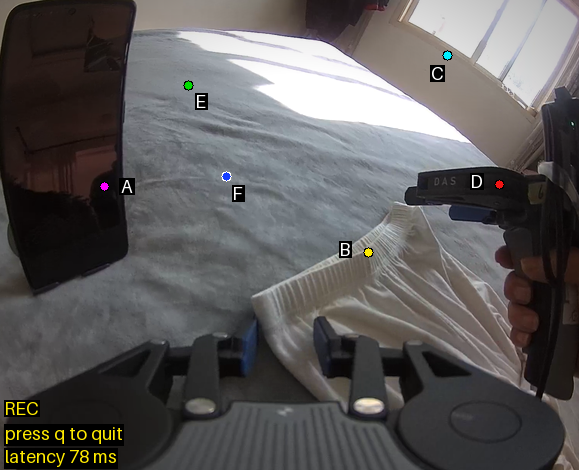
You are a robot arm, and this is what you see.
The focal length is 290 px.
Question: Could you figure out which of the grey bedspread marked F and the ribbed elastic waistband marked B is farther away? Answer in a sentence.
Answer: The grey bedspread is deeper.

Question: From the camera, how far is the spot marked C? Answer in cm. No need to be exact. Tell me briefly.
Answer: Somewhere near 173 cm.

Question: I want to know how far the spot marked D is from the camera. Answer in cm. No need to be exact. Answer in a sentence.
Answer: I'd say 14 cm.

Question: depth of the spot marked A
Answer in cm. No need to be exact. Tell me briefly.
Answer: Around 14 cm.

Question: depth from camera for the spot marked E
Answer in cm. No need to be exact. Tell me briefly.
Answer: 37 cm from the camera.

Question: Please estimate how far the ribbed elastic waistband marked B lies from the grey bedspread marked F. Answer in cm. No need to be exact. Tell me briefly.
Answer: ~14 cm

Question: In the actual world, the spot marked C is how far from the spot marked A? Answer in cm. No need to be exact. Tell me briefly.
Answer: approx 255 cm

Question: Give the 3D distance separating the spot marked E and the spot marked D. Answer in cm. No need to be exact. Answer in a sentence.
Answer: I get 41 cm.

